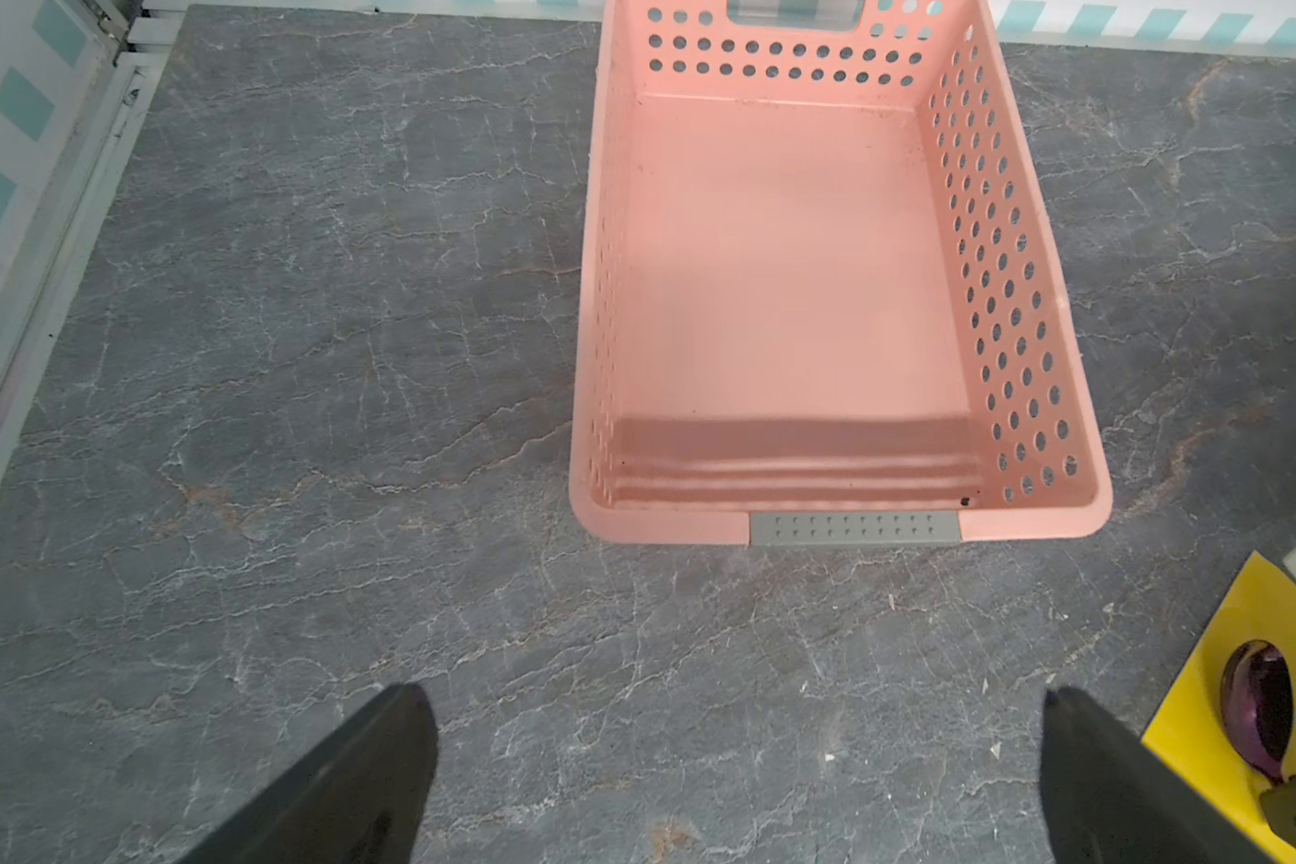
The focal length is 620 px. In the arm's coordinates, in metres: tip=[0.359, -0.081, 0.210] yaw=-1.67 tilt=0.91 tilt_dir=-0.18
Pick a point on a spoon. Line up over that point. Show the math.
Spoon: pixel (1257, 677)
Spot straight below the gripper: (682, 702)
Gap right in the picture ~ 0.268 m
Gap up in the picture ~ 0.006 m
Picture right, in the arm's axes = (cos(yaw), sin(yaw)) = (cos(-1.67), sin(-1.67)) = (-0.099, -0.995)
Picture up, in the arm's axes = (-sin(yaw), cos(yaw)) = (0.995, -0.099)
Move = gap right * picture right + gap up * picture up = 0.268 * (-0.099, -0.995) + 0.006 * (0.995, -0.099) = (-0.021, -0.267) m
New position = tip + move = (0.359, -0.081) + (-0.021, -0.267) = (0.338, -0.348) m
Distance to move = sqrt((-0.021)**2 + (-0.267)**2) = 0.268 m
Lined up to begin with (within 0.02 m)? 0.268 >= 0.02, so no
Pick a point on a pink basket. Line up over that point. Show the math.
Pink basket: pixel (833, 384)
Spot straight below the gripper: (682, 702)
Gap right in the picture ~ 0.078 m
Gap up in the picture ~ 0.144 m
Picture right, in the arm's axes = (cos(yaw), sin(yaw)) = (cos(-1.67), sin(-1.67)) = (-0.099, -0.995)
Picture up, in the arm's axes = (-sin(yaw), cos(yaw)) = (0.995, -0.099)
Move = gap right * picture right + gap up * picture up = 0.078 * (-0.099, -0.995) + 0.144 * (0.995, -0.099) = (0.136, -0.092) m
New position = tip + move = (0.359, -0.081) + (0.136, -0.092) = (0.495, -0.173) m
Distance to move = sqrt(0.136**2 + (-0.092)**2) = 0.164 m
Lined up to begin with (within 0.02 m)? 0.164 >= 0.02, so no
